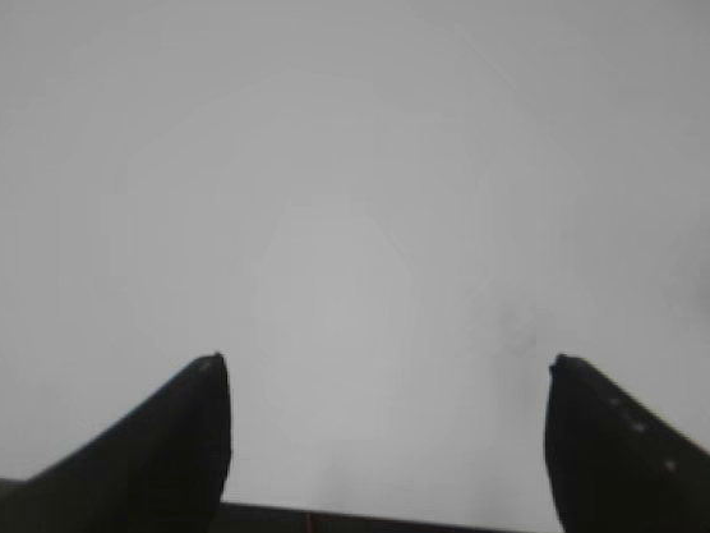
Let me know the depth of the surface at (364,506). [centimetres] 30.6 cm
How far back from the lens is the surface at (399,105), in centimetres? 38.3 cm
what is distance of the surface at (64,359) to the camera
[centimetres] 33.3 cm
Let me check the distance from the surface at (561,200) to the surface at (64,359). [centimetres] 28.4 cm
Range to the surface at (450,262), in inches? 13.7 in
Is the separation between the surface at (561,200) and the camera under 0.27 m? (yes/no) no
